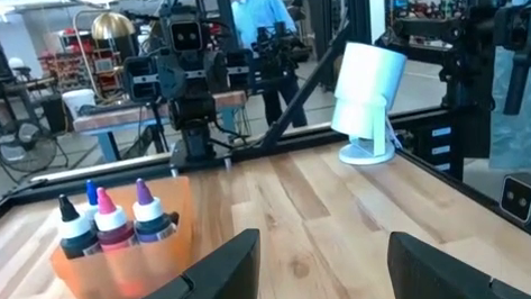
Wrist image vertical direction from the gripper's centerline for the tray near (149, 275): Down.
the tray near (149, 275) depth estimate: 37 cm.
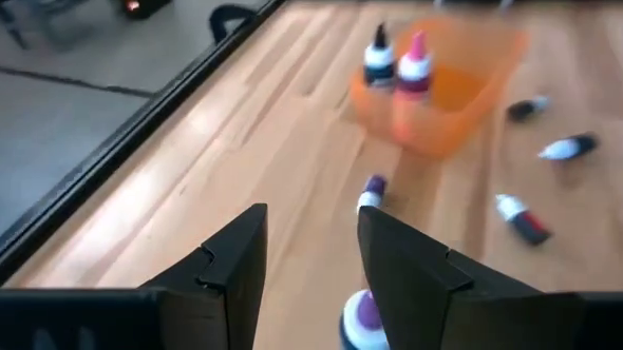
Wrist image vertical direction from the gripper's centerline for the upright bottle near (362, 319): Down.
the upright bottle near (362, 319) depth estimate: 16 cm.
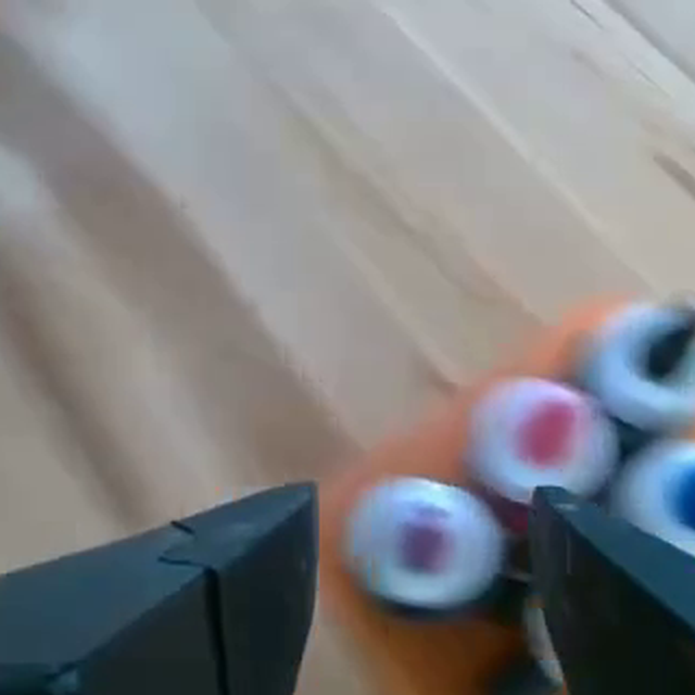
Wrist image vertical direction from the gripper's centerline for the pink-capped bottle near (424, 539): Down.
the pink-capped bottle near (424, 539) depth estimate: 15 cm.
